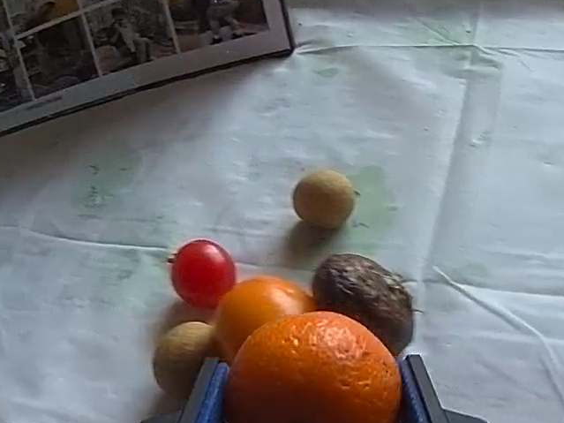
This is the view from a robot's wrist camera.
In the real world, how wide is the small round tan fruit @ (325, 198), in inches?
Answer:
1.0 inches
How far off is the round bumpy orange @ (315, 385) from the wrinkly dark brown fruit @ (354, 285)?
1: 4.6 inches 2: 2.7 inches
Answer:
2
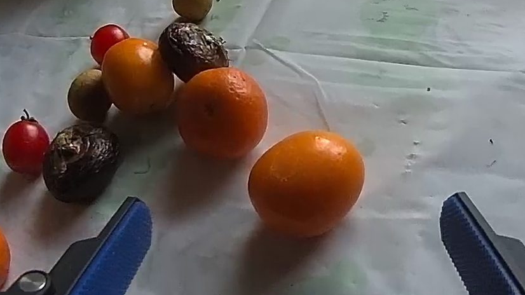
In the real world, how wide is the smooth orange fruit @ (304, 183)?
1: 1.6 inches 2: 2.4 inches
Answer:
1
